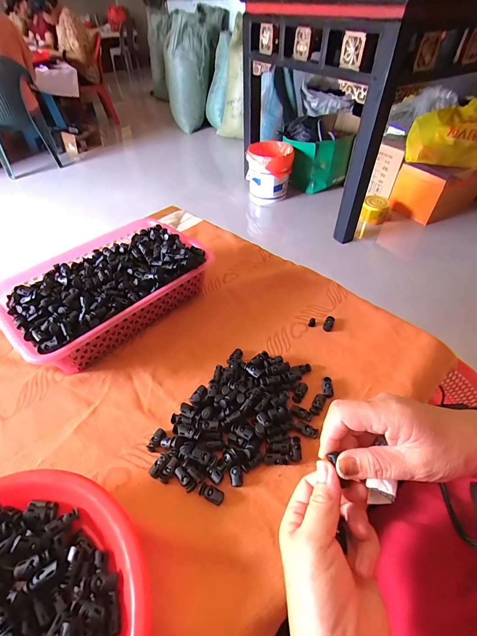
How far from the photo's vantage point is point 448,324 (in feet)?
6.046

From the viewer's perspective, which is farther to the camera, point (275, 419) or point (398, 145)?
point (398, 145)

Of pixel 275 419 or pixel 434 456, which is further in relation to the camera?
pixel 275 419

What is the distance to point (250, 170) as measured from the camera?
5.613ft

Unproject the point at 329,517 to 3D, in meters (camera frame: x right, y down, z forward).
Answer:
(0.067, 0.148, 0.224)

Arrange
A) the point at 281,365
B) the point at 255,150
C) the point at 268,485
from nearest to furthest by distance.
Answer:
1. the point at 268,485
2. the point at 281,365
3. the point at 255,150

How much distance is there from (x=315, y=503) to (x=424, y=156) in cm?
192.2

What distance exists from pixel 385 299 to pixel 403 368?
1653mm

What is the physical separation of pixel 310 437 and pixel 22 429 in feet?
1.190

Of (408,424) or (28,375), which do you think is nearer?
(408,424)

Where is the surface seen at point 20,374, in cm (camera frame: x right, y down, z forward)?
(-31.4, 8.2, 43.3)

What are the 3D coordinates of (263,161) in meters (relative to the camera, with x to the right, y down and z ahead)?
(0.136, -0.839, 1.616)

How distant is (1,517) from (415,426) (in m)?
0.375

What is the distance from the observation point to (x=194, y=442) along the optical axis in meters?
0.345

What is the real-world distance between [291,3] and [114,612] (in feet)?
5.647

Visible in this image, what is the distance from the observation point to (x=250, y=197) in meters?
1.863

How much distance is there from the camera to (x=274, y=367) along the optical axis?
409mm

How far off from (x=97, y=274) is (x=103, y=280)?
18mm

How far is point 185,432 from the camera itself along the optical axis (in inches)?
13.96

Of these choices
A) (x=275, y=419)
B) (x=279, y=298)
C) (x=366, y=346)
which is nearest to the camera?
(x=275, y=419)

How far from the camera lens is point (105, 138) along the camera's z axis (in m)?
2.387

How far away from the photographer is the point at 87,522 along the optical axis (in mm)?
289

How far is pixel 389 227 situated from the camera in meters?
1.683
